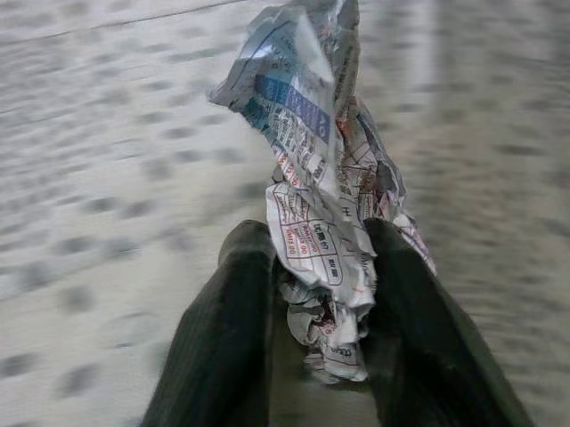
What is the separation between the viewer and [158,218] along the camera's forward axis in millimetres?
105

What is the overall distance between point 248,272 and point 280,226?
0.057 ft

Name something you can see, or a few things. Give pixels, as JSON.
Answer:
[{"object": "crumpled paper", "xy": [317, 187]}]

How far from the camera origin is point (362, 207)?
0.097 m

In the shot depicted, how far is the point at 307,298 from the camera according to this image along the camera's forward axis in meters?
0.084

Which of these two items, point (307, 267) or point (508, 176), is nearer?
point (307, 267)

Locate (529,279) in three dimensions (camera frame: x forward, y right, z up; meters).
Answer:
(0.106, 0.073, -0.020)

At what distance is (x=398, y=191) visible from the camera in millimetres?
111

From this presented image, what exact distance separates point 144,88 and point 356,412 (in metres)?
0.121

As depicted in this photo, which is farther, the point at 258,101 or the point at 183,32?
the point at 183,32

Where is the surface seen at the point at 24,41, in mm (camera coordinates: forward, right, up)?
(136, -97, 64)

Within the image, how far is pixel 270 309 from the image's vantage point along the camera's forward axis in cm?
6.6

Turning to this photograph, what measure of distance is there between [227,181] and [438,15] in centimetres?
13.9

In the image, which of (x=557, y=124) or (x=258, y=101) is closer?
(x=258, y=101)

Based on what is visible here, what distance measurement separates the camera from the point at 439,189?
0.391 ft

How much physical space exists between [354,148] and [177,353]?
2.79 inches

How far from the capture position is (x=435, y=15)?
17.2 centimetres

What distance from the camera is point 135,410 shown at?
8.2 cm
